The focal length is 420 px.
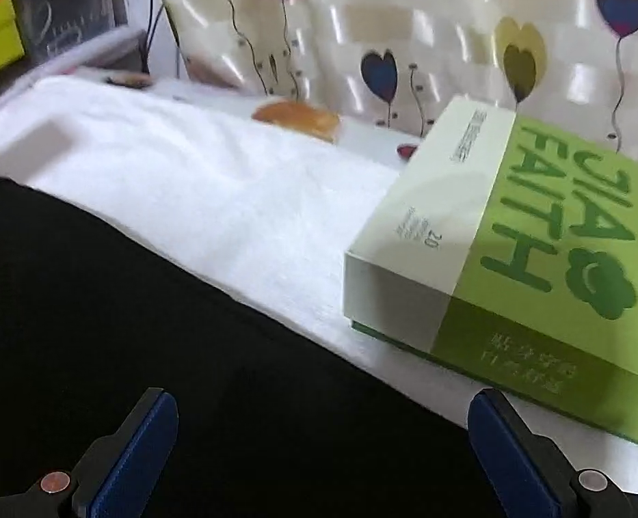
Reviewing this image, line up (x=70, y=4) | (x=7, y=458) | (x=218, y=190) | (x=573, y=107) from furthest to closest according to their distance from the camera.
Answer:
1. (x=70, y=4)
2. (x=573, y=107)
3. (x=218, y=190)
4. (x=7, y=458)

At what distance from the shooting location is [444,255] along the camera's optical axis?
0.136m

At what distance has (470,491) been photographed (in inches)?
4.79

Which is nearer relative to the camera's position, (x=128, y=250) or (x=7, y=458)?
(x=7, y=458)

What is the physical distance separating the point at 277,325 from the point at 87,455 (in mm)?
97

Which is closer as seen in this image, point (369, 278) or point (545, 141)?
point (369, 278)

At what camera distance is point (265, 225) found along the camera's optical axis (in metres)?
0.211

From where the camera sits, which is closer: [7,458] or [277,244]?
[7,458]

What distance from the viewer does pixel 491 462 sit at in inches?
3.61

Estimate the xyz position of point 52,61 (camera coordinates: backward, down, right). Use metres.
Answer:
(-0.490, -0.303, -0.398)

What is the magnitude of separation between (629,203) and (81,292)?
0.843ft

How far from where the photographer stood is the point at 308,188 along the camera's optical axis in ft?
0.757

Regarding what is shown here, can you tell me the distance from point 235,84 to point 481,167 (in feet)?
0.902

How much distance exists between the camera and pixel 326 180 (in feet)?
0.771

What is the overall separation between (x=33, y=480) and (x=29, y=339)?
67mm

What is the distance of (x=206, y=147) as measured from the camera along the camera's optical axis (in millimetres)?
262

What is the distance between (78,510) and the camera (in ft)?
0.191

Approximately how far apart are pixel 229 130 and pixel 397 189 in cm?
16.0

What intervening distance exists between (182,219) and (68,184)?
104 millimetres

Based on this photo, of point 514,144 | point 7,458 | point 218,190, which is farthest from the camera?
point 218,190

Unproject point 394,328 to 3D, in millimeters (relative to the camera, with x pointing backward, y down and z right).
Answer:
(-153, 25, 28)

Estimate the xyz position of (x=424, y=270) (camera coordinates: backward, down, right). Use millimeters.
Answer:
(-134, 3, 34)

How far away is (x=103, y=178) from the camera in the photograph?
24.7 centimetres
